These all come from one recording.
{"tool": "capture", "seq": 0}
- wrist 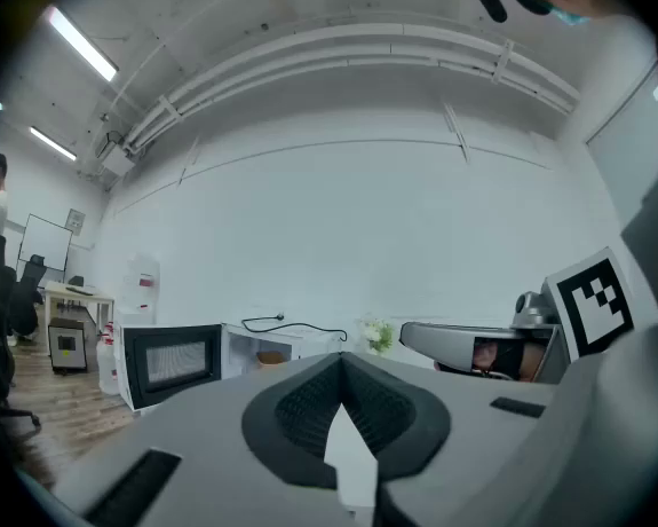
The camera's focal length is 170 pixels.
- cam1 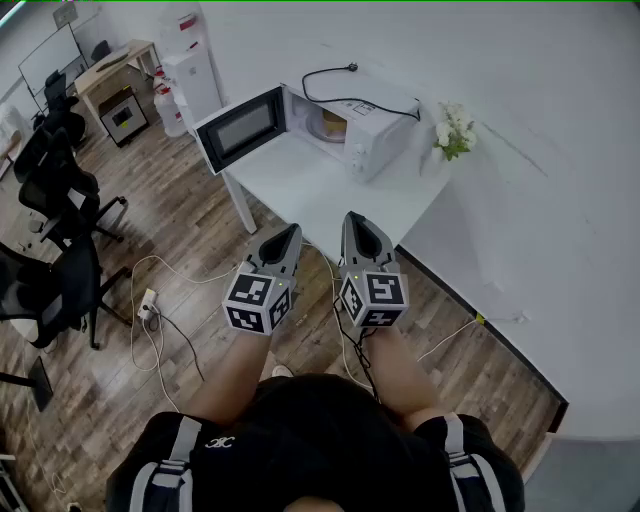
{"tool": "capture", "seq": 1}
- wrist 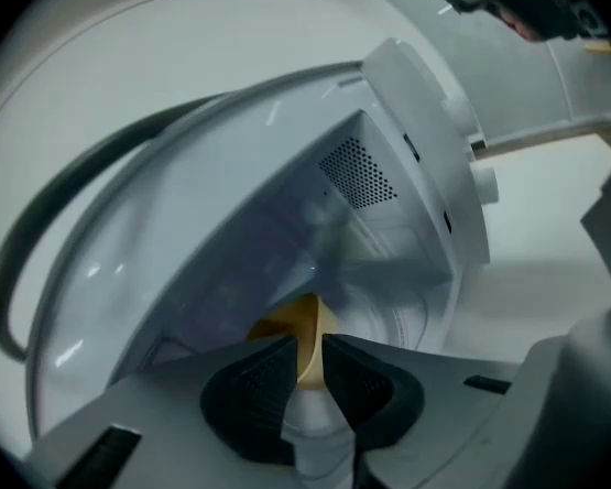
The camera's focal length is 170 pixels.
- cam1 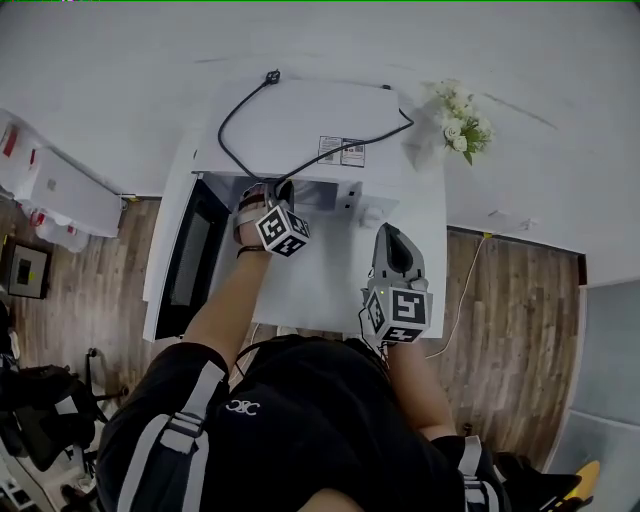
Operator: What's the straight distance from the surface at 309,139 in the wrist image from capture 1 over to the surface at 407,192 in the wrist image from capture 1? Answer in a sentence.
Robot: Taking depth into account, the surface at 309,139 in the wrist image from capture 1 and the surface at 407,192 in the wrist image from capture 1 are 0.08 meters apart.
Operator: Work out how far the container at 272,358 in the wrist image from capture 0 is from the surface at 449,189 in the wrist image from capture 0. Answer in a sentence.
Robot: The 3D distance between the container at 272,358 in the wrist image from capture 0 and the surface at 449,189 in the wrist image from capture 0 comes to 1.37 meters.
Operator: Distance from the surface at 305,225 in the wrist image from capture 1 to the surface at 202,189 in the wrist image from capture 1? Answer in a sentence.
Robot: A string stretched from the surface at 202,189 in the wrist image from capture 1 to the surface at 305,225 in the wrist image from capture 1 would measure 0.19 meters.
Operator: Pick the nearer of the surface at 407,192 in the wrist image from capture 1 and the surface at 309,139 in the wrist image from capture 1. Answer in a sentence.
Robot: Between the surface at 407,192 in the wrist image from capture 1 and the surface at 309,139 in the wrist image from capture 1, the one more in the foreground is the surface at 309,139 in the wrist image from capture 1.
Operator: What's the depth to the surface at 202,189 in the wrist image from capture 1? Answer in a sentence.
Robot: The camera's distance to the surface at 202,189 in the wrist image from capture 1 comes out to 0.05 meters.
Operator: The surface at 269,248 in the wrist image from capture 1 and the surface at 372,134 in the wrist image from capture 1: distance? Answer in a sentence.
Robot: distance from the surface at 269,248 in the wrist image from capture 1 to the surface at 372,134 in the wrist image from capture 1 is roughly 0.23 meters
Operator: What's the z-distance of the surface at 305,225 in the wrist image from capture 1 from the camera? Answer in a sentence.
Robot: In camera coordinates, the surface at 305,225 in the wrist image from capture 1 has a depth of 0.24 meters.
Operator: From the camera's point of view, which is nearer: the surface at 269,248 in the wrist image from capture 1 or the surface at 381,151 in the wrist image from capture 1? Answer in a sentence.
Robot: Between the surface at 269,248 in the wrist image from capture 1 and the surface at 381,151 in the wrist image from capture 1, the one closer to the camera is the surface at 381,151 in the wrist image from capture 1.
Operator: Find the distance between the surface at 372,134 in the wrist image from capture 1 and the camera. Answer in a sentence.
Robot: The z-distance from the camera to the surface at 372,134 in the wrist image from capture 1 is 0.09 meters.
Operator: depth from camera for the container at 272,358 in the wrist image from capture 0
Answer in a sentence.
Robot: The estimated depth of the container at 272,358 in the wrist image from capture 0 from the camera is 0.79 meters.
